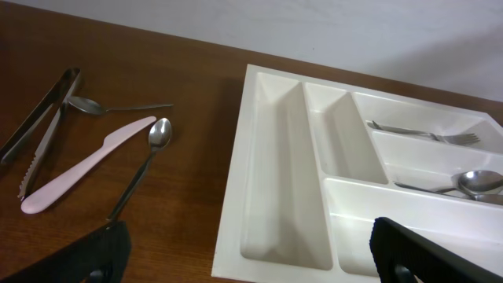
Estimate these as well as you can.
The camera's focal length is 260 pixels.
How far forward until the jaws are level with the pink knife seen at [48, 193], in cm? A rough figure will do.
12
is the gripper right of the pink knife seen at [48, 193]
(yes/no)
Yes.
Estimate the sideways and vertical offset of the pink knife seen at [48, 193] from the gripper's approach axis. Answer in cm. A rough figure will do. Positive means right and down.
(-19, 8)
